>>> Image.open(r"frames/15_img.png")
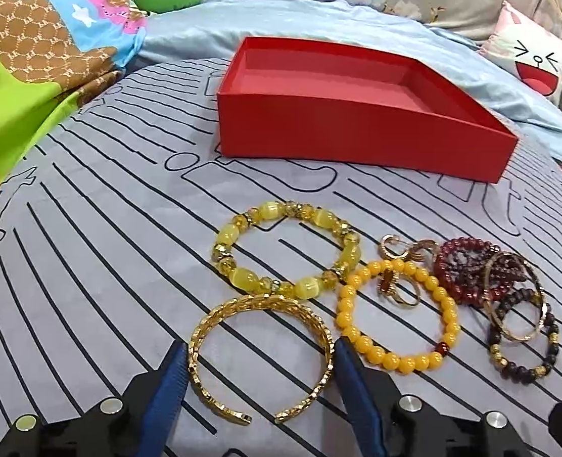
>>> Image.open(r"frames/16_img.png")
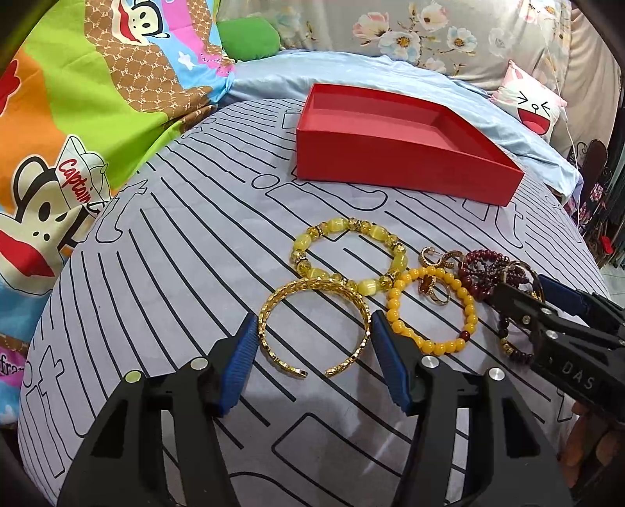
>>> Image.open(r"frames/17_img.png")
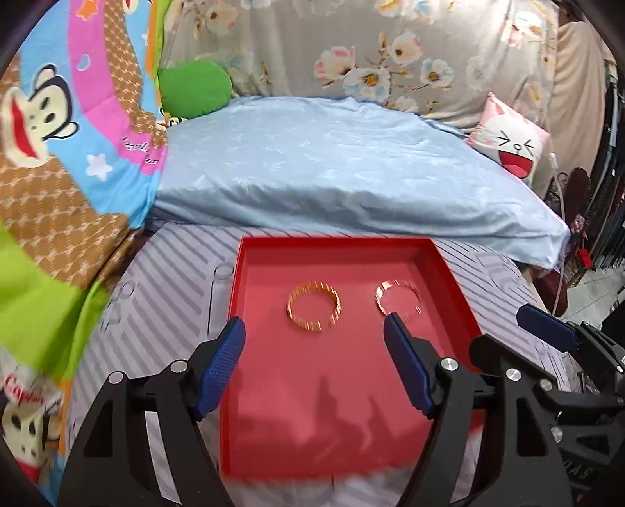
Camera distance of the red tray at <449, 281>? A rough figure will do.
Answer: 0.25 m, roughly.
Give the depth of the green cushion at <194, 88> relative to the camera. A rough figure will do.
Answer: It's 0.68 m away.
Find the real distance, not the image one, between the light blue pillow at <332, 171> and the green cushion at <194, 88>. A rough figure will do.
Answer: Somewhere around 0.73 m.
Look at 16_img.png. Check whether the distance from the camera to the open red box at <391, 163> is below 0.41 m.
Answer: yep
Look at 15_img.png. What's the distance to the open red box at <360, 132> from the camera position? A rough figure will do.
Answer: I'd say 0.20 m.
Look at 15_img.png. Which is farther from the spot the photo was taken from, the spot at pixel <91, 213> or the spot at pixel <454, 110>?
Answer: That would be the spot at pixel <454, 110>.
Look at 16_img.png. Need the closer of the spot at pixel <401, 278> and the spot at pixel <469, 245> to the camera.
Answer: The spot at pixel <401, 278> is closer.
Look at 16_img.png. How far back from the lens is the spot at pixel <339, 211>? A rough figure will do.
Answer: The spot at pixel <339, 211> sits about 0.19 m away.
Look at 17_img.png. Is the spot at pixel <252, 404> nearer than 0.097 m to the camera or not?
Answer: nope
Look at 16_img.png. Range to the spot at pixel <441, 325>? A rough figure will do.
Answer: The depth is 0.13 m.
